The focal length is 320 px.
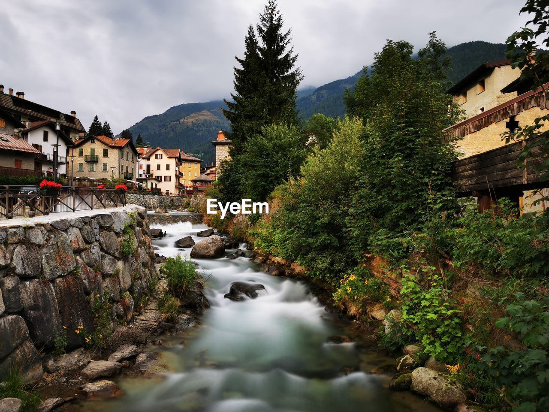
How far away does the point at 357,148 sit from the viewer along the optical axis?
15680 mm

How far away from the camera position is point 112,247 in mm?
10047

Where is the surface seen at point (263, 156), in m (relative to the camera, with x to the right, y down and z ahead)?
(-0.80, -3.77, 24.17)

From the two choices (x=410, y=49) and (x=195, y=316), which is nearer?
(x=195, y=316)

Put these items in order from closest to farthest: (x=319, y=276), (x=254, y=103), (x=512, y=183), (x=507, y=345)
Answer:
(x=507, y=345) < (x=512, y=183) < (x=319, y=276) < (x=254, y=103)

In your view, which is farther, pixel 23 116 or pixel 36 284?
pixel 23 116

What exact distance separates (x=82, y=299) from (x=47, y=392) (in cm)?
204

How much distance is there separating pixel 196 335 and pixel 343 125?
15.8 m

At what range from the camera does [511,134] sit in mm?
4691

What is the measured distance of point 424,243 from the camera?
29.4ft

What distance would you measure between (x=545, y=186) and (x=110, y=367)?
11748 mm

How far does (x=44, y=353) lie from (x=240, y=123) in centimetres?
2706

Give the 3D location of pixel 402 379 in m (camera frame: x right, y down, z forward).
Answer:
(2.94, 3.97, 7.28)

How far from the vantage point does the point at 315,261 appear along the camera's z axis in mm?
14031

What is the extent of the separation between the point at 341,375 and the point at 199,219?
29545 millimetres

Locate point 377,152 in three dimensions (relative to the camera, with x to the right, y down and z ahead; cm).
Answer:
(377, -198, 1167)

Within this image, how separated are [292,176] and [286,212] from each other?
6.40m

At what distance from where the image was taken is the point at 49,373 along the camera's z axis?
668cm

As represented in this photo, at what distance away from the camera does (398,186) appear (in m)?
10.7

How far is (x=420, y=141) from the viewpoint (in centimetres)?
1085

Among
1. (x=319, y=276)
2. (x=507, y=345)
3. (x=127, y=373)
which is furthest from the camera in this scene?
(x=319, y=276)

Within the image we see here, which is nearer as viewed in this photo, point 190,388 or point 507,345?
point 507,345

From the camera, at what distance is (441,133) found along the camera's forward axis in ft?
36.6
